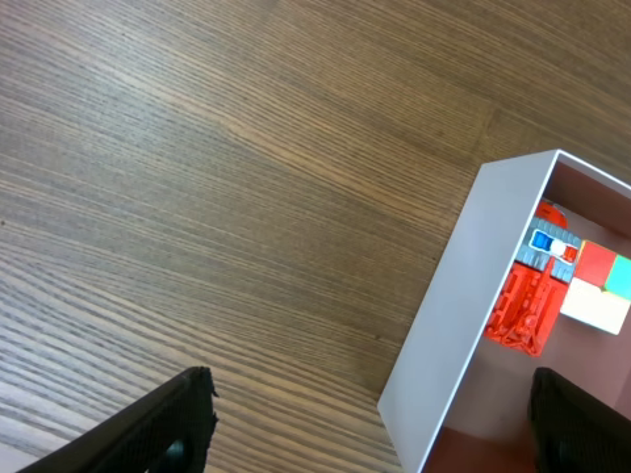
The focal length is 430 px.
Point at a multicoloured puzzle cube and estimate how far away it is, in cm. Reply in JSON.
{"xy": [607, 275], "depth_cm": 27.1}
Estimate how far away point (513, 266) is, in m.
0.24
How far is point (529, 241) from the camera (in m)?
0.24
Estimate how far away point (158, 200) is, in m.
0.27
